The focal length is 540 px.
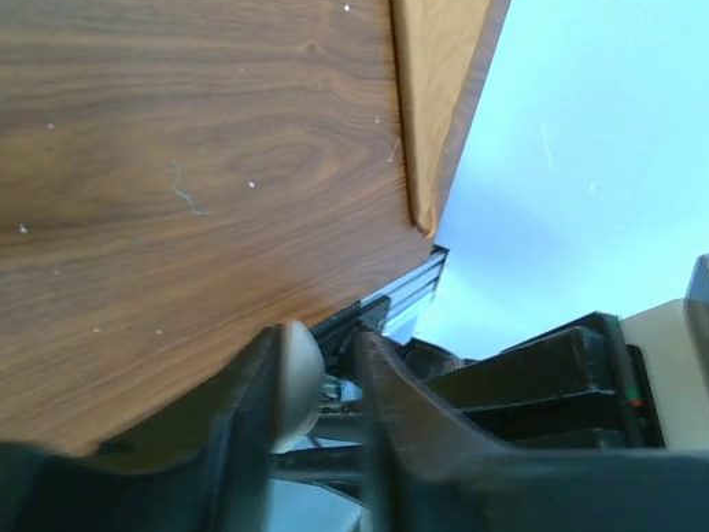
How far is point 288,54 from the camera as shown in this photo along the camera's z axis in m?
0.33

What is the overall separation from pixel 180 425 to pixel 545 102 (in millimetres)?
739

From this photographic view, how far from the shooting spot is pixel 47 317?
0.26m

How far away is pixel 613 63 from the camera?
667mm

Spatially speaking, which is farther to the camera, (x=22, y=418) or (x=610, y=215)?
(x=610, y=215)

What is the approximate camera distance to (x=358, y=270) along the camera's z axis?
0.57 meters

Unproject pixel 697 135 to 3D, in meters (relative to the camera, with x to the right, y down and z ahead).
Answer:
(0.417, -0.159, 0.642)

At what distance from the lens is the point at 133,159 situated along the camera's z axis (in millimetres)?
264

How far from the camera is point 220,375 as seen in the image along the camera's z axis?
0.10m

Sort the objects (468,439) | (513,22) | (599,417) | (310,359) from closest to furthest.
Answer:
(468,439)
(310,359)
(599,417)
(513,22)

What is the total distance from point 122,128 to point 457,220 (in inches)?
24.51

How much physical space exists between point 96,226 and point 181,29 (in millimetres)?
106

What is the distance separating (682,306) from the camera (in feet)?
0.55

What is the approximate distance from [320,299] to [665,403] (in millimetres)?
380

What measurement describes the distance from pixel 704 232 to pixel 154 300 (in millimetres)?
653

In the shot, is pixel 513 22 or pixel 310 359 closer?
pixel 310 359

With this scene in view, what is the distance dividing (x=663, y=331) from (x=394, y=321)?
0.58 meters

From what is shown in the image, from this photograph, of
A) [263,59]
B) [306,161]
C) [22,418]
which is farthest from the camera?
[306,161]

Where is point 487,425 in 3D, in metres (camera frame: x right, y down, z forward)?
(0.045, 0.054, 0.181)

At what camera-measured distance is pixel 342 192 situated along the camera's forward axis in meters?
0.47

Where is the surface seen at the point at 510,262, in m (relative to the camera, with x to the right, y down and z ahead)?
(0.230, -0.005, 0.788)

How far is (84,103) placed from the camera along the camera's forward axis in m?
0.23
